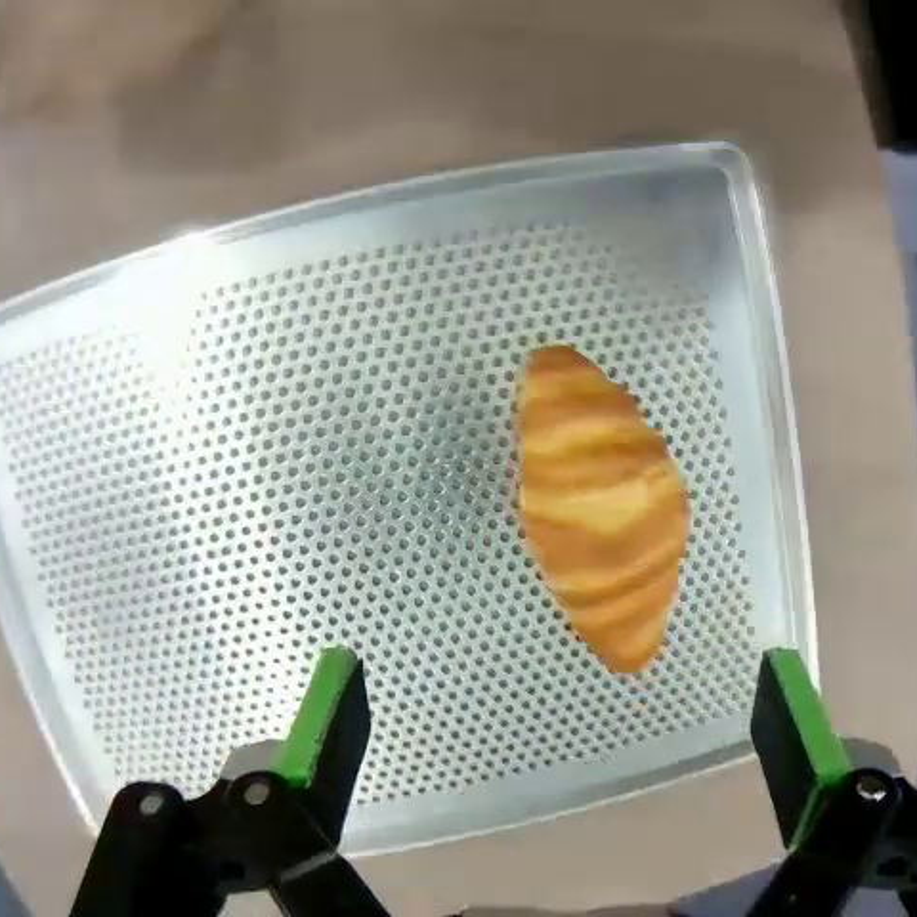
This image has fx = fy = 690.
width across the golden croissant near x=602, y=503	7 cm
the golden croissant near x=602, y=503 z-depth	26 cm
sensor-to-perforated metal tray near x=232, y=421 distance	28 cm
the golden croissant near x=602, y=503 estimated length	13 cm
